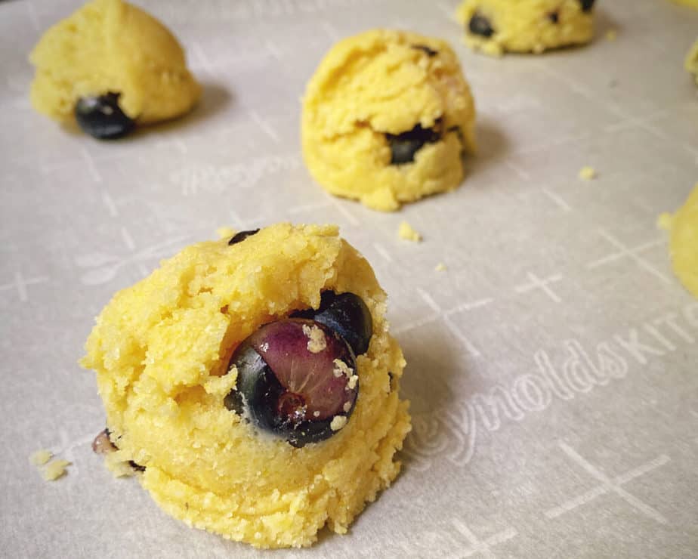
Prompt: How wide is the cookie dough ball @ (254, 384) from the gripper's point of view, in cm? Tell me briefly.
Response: Roughly 4.0 cm.

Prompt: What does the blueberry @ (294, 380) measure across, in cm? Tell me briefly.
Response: 1.4 cm, roughly.

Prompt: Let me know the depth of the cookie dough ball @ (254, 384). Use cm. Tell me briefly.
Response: Looks like 12.7 cm.

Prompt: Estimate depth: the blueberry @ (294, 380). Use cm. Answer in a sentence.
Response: I'd estimate 12.8 cm.

